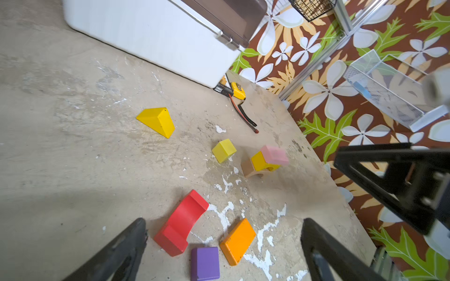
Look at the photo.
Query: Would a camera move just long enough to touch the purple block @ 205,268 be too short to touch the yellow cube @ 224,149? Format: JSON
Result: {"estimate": "yes"}
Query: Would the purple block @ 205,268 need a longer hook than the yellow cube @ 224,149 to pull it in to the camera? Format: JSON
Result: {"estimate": "no"}
